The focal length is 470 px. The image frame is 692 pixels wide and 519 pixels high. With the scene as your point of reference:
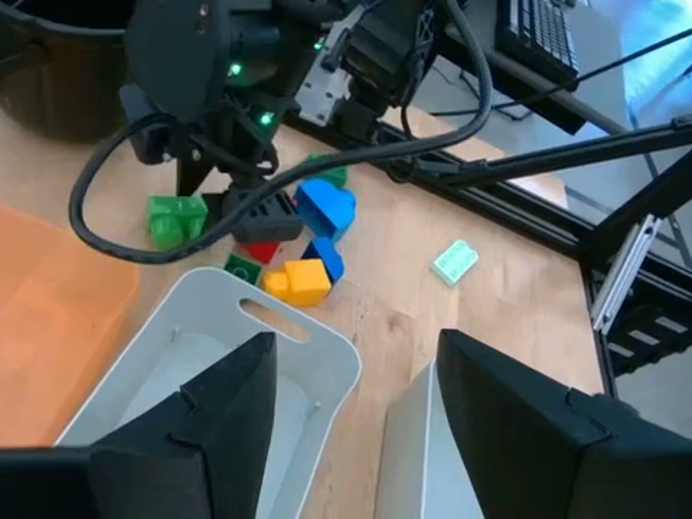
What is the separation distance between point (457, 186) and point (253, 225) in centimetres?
37.2

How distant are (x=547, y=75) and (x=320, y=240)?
0.600 meters

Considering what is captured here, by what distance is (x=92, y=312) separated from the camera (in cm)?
34.5

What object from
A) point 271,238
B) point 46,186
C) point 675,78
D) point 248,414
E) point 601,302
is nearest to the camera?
point 248,414

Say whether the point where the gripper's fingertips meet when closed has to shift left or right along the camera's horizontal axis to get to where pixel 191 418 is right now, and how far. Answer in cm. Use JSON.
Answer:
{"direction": "left", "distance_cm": 2.4}

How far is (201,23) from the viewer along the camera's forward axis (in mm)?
216

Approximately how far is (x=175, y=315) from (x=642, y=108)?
3967 millimetres

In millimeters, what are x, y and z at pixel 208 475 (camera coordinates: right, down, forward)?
(-18, 28, 59)

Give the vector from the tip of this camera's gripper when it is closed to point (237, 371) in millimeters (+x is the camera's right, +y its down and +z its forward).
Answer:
(-21, 0, -28)

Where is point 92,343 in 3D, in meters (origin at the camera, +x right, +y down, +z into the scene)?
(-0.188, 0.063, 0.332)

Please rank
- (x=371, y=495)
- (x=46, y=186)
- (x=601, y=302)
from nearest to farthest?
(x=371, y=495)
(x=46, y=186)
(x=601, y=302)

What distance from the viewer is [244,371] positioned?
0.081 m

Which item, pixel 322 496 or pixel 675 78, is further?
pixel 675 78

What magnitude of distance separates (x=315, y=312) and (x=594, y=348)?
35.0cm

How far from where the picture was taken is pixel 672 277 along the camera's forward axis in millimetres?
702

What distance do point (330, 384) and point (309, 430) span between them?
0.039m

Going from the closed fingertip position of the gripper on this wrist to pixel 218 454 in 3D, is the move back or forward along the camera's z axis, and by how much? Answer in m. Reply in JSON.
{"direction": "back", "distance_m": 0.047}

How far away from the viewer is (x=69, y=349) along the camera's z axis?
322 millimetres

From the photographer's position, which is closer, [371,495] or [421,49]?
[371,495]

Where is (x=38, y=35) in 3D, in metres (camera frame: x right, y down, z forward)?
(-0.220, -0.161, 0.318)

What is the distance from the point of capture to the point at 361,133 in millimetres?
586

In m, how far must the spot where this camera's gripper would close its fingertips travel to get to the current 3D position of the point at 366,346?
0.328

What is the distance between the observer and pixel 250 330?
0.356 metres

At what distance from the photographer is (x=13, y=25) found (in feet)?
1.025

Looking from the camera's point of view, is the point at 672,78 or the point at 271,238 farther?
the point at 672,78

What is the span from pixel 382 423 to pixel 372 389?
2.9 centimetres

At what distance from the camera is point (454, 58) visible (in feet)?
2.778
